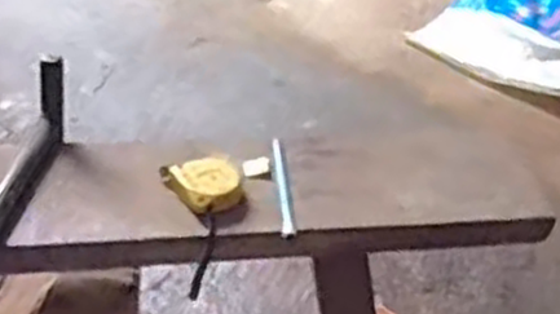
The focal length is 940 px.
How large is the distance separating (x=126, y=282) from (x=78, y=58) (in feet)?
3.605

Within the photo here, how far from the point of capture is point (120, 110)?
179.2cm

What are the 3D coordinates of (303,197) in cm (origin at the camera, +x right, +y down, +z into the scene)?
(2.2, 3.7, 87.8)

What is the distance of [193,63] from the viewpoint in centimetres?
194.1

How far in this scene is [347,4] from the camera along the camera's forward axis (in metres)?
2.069

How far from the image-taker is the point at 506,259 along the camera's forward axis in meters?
1.488

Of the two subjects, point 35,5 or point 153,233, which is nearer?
point 153,233

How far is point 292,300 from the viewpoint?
4.672 feet

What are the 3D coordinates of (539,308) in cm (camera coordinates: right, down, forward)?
(39.8, 23.1, 140.3)

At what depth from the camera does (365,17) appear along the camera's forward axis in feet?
6.613

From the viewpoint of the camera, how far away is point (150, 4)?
214.7 cm

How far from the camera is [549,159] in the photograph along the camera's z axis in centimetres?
166.5

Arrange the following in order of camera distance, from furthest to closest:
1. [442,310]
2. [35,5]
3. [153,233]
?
[35,5] → [442,310] → [153,233]

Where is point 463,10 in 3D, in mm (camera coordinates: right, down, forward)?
(393, -312, 2020)

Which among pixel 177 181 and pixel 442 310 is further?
pixel 442 310

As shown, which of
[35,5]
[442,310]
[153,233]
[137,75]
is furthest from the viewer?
[35,5]

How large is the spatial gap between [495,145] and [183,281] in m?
0.643

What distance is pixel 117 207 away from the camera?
858 mm

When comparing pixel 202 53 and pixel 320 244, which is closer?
pixel 320 244

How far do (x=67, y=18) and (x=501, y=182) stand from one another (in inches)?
55.38

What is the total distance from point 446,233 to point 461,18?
121.2 cm

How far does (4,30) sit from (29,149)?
4.018 feet

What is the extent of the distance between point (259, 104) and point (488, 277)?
1.944 feet
